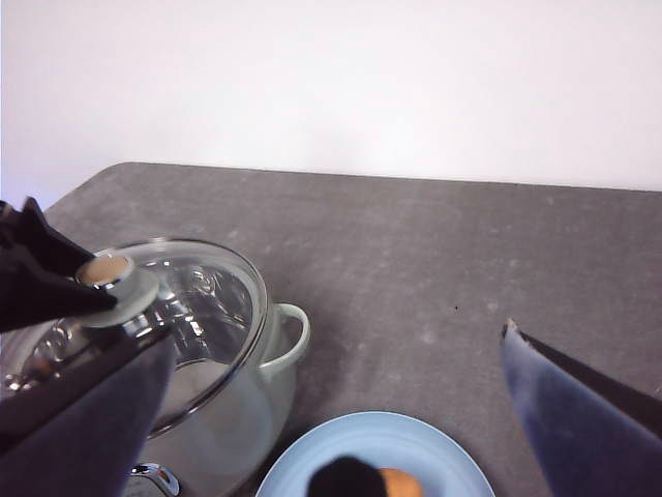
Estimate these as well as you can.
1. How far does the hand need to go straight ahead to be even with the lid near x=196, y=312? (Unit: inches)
Around 12.9in
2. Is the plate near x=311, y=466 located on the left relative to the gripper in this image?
Yes
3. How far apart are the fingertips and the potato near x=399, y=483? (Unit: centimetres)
Around 27.1cm
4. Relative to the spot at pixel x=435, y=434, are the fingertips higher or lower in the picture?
Higher
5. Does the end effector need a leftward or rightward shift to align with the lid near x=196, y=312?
Left
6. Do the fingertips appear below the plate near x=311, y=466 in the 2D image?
No
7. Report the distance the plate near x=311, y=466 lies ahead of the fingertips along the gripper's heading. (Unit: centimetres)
Around 20.4cm
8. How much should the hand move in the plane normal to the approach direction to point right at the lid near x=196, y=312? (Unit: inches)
6.0in to the left, then 6.9in down
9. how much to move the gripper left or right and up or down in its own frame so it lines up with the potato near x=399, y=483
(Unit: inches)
1.8in to the right, then 8.7in down
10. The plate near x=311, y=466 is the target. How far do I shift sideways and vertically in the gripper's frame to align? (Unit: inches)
0.9in to the left, then 10.3in down
